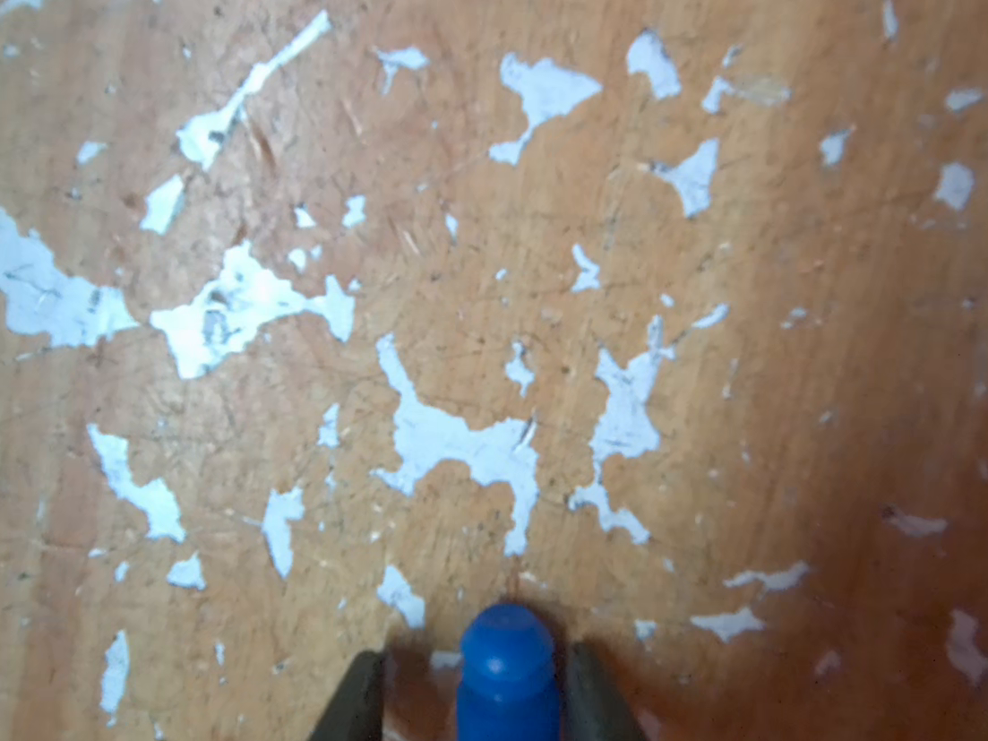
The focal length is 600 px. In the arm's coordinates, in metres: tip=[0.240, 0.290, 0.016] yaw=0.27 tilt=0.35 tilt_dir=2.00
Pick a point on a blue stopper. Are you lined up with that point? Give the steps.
Blue stopper: at (509, 693)
Spot straight below the gripper: (480, 681)
Gap right in the image ≈ 0.004 m
Gap up in the image ≈ 0.004 m
Image right, in the arm's axes = (cos(yaw), sin(yaw)) = (cos(0.27), sin(0.27)) = (0.964, 0.267)
Image up, in the arm's axes = (-sin(yaw), cos(yaw)) = (-0.267, 0.964)
Move = gap right × image right + gap up × image up = 0.004 × (0.964, 0.267) + 0.004 × (-0.267, 0.964) = (0.003, 0.005) m
Goal = tip + move = (0.240, 0.290) + (0.003, 0.005) = (0.243, 0.295) m
Distance to move = √(0.003² + 0.005²) = 0.006 m
Lined up (within 0.02 m)? 0.006 < 0.02, so yes
